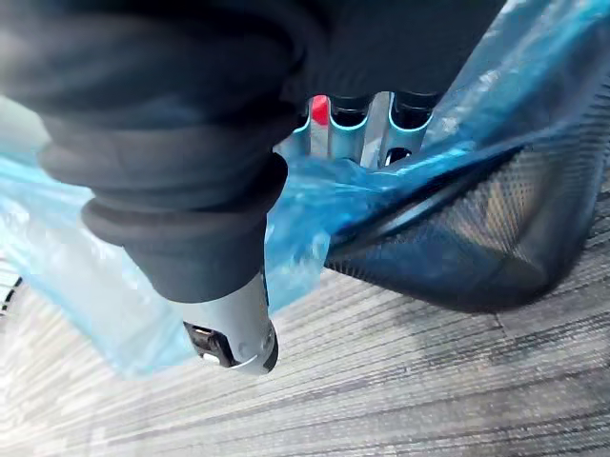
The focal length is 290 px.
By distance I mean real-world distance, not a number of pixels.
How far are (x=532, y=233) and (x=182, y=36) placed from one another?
0.190 meters

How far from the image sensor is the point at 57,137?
4.0 cm

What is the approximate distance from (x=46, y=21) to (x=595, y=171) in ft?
0.635

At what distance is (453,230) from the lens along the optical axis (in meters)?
0.158

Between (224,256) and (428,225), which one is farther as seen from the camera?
(428,225)

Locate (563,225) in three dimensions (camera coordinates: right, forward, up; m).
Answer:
(0.141, 0.151, 0.007)

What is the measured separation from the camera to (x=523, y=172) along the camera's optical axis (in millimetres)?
143

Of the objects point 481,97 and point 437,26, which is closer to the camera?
point 437,26

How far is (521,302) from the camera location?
208 mm

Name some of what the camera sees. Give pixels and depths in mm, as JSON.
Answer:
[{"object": "small bin", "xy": [496, 238], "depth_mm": 156}]

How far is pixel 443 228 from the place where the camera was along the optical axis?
0.519 ft

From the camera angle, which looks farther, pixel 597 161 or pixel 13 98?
pixel 597 161

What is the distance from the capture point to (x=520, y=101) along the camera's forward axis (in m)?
0.142

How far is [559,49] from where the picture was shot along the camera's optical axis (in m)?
0.126

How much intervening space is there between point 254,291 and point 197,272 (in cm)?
2.2

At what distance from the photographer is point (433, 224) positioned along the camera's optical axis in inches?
6.11

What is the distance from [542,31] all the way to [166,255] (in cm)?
18.9

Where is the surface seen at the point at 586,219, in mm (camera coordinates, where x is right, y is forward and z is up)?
(154, 151, 10)
